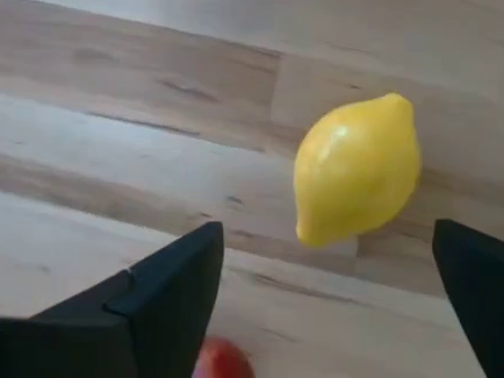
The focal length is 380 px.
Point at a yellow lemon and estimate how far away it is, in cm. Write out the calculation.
Pixel: (358, 158)
Opposite edges: (296, 185), (419, 153)
Size in pixels = sqrt((419 - 296)^2 + (185 - 153)^2) = 127 px
Real size: about 4.6 cm
Depth = focal length * real size / size in pixels = 380 * 4.6 / 127 = 13.8 cm
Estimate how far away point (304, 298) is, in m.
0.17
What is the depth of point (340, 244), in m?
0.17
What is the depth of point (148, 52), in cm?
16.5
